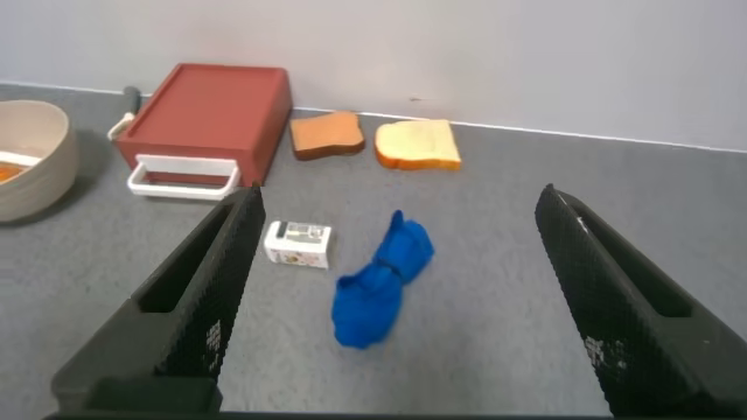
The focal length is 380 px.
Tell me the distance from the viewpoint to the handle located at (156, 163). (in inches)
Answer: 21 in or so.
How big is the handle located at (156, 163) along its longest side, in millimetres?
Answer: Looks like 154 mm.
